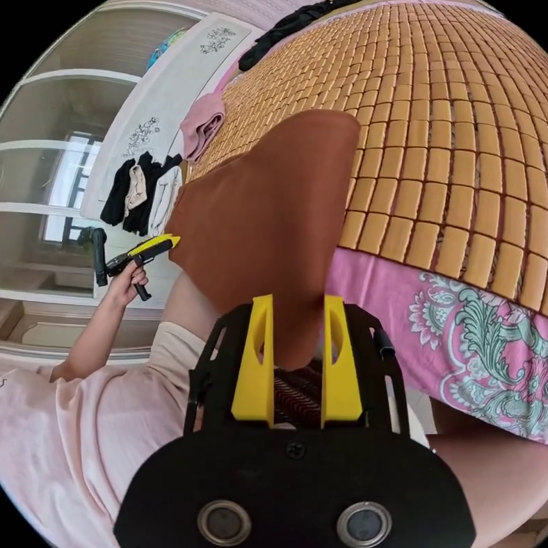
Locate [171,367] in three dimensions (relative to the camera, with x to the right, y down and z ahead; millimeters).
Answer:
(-158, 133, 251)

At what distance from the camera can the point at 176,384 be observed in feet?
0.713

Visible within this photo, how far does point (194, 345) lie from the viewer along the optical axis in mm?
291

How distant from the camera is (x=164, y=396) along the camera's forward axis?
0.184 m

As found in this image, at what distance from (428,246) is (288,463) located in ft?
0.501

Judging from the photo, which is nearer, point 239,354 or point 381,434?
point 381,434

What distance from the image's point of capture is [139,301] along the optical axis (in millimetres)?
1093

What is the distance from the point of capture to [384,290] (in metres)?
0.138

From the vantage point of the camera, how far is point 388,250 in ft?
0.452

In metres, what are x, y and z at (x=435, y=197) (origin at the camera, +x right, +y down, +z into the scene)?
(0.121, -0.064, 0.112)

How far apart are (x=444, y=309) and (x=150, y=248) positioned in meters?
0.434

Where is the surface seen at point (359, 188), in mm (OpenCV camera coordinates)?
(78, -83, 164)

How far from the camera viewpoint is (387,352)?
0.070 metres

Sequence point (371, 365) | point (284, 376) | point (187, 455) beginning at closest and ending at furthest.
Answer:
point (187, 455) < point (371, 365) < point (284, 376)

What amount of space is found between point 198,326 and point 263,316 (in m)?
0.270

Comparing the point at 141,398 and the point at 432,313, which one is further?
the point at 141,398

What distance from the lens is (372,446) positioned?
0.115 feet

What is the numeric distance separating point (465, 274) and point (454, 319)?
33 mm

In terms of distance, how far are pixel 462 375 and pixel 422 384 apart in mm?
37

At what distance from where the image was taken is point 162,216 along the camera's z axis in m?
0.591

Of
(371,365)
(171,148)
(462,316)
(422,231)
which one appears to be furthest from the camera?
(171,148)

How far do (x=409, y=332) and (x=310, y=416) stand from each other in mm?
309

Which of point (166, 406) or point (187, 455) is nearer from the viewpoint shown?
point (187, 455)
